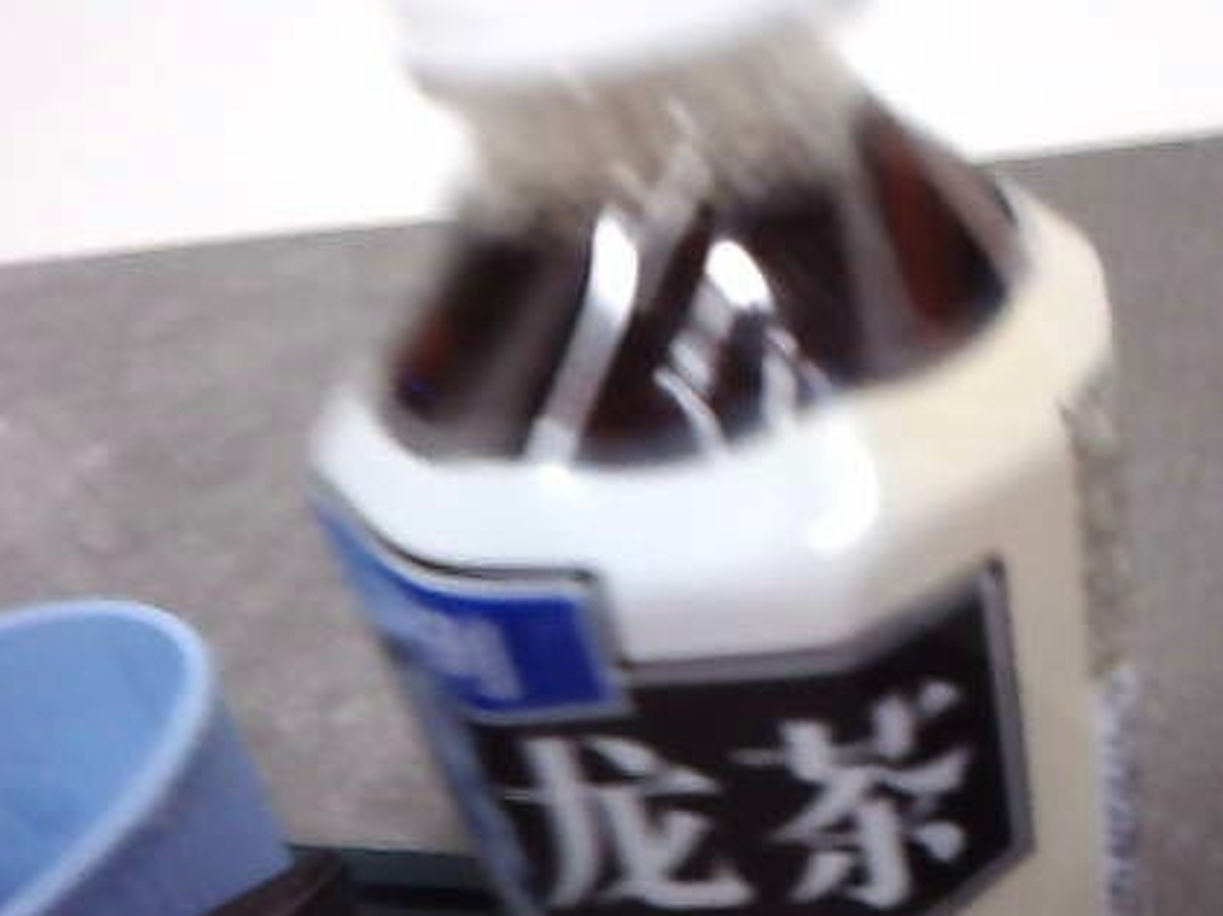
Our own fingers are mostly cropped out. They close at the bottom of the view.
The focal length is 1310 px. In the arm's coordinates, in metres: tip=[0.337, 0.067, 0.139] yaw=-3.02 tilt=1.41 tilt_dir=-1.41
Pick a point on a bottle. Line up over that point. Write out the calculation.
Bottle: pixel (722, 491)
Where the gripper would land: (819, 889)
Error right in the picture: about 0.005 m (measured parallel to the ground, though from here the point appears left of the landing spot)
Error up in the picture: about -0.012 m (measured parallel to the ground, though from here the point appears above the landing spot)
Picture right, in the arm's axes = (cos(yaw), sin(yaw)) = (cos(-3.02), sin(-3.02)) = (-0.993, -0.121)
Picture up, in the arm's axes = (-sin(yaw), cos(yaw)) = (0.121, -0.993)
Move = error right * picture right + error up * picture up = 0.005 * (-0.993, -0.121) + (-0.012) * (0.121, -0.993) = (-0.006, 0.011) m
Target = tip + move = (0.337, 0.067) + (-0.006, 0.011) = (0.331, 0.078) m
Length of the move = sqrt((-0.006)^2 + 0.011^2) = 0.013 m
Lined up before the move (within 0.02 m)? 0.013 < 0.02, so yes
